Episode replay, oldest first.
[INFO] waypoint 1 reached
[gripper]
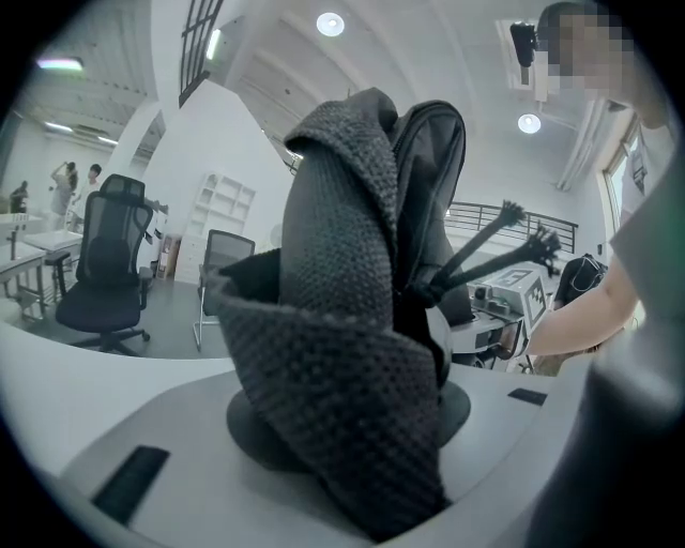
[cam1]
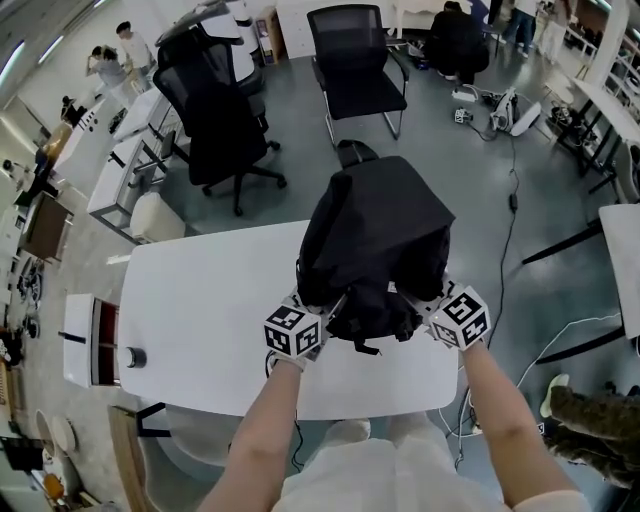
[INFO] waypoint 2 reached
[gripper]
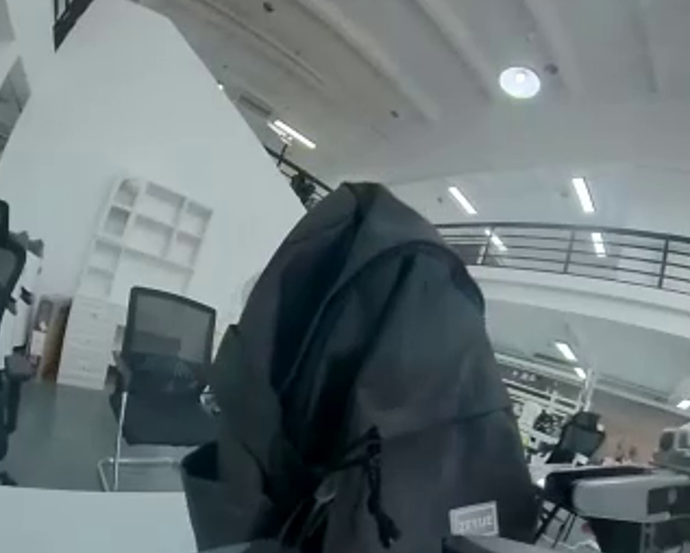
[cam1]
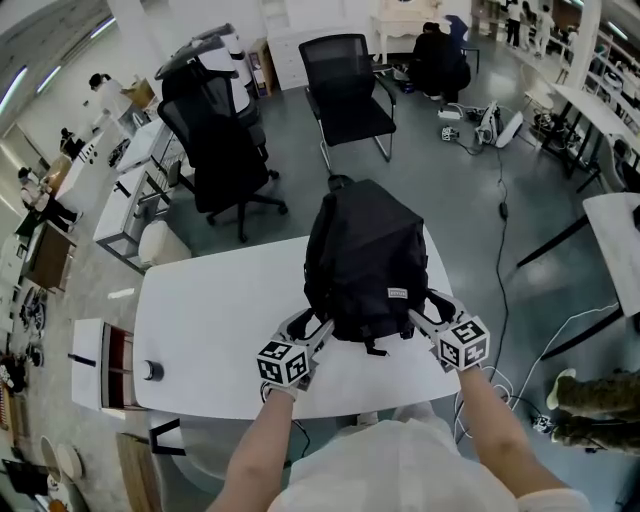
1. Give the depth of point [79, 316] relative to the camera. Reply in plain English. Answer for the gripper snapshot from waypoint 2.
Estimated at 2.30 meters.
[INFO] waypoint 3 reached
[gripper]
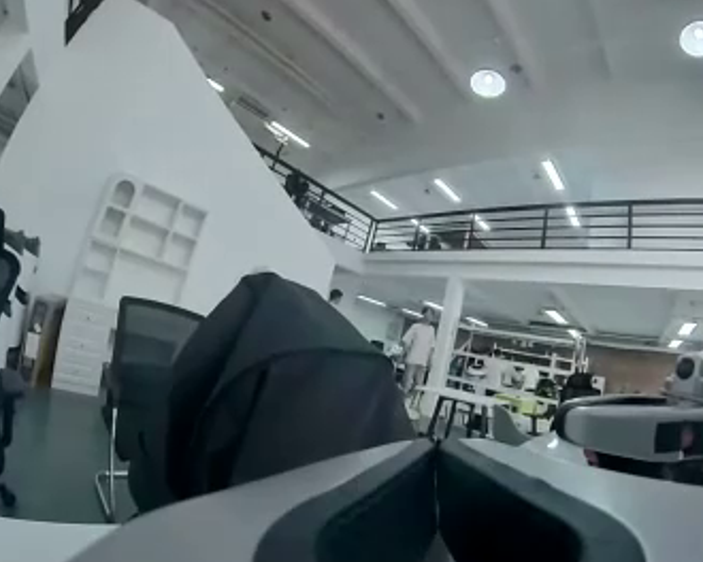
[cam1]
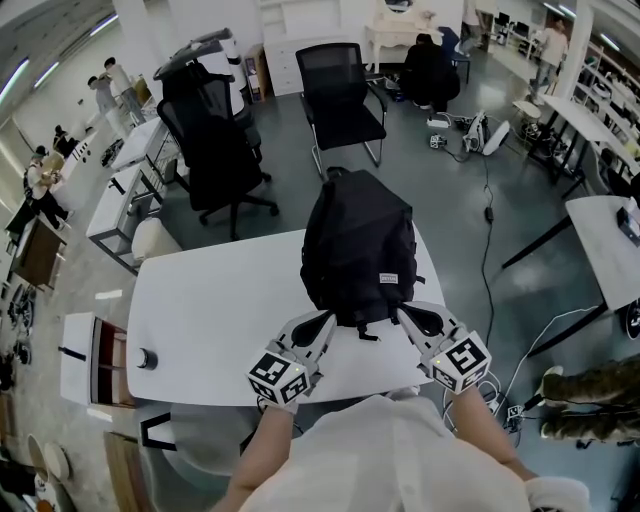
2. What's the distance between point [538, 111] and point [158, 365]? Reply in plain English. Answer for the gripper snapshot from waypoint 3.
Best guess: 7.25 meters.
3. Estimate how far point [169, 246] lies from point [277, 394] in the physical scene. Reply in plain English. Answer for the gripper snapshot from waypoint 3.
roughly 3.48 meters
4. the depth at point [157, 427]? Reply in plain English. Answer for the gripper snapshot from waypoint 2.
Looks like 1.19 meters.
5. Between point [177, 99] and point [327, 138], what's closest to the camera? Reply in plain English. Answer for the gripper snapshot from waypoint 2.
Pretty sure it's point [177, 99].
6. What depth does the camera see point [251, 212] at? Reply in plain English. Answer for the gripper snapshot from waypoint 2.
Roughly 3.77 meters from the viewpoint.
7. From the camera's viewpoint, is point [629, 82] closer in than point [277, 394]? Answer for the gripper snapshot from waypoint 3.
no
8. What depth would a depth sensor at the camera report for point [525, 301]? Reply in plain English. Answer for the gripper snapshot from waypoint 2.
Approximately 4.40 meters.
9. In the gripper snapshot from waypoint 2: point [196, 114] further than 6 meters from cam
no
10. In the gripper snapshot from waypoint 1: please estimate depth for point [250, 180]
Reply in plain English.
Its depth is about 2.68 meters.
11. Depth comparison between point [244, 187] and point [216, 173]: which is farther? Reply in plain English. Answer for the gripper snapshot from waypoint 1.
Point [244, 187], by depth.
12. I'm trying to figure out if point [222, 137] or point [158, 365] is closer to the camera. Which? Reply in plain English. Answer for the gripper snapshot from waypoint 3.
Point [158, 365] sits closer.
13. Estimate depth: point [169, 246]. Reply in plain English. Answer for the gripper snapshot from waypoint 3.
The camera is 3.19 meters from point [169, 246].
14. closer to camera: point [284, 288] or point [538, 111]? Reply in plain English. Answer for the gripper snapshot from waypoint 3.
Point [284, 288], by the look of it.
